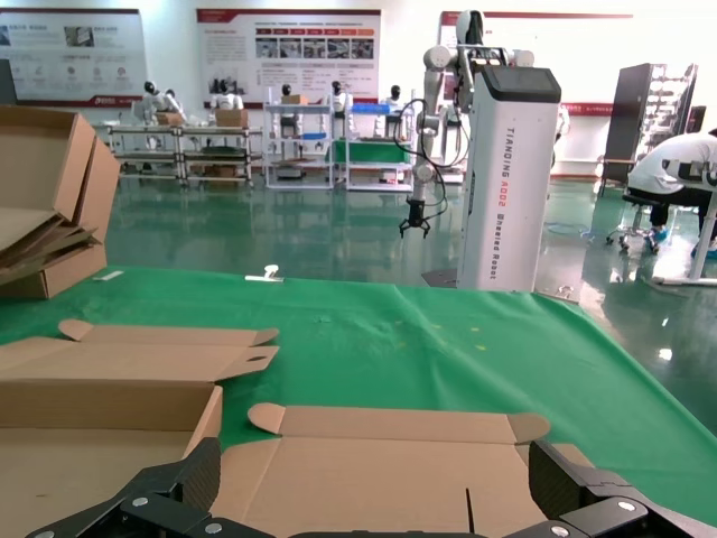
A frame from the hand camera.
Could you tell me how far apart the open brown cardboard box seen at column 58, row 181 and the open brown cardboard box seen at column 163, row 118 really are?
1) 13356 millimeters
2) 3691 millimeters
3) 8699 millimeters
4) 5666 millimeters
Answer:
4
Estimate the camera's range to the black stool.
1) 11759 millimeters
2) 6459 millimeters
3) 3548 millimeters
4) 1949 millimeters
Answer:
3
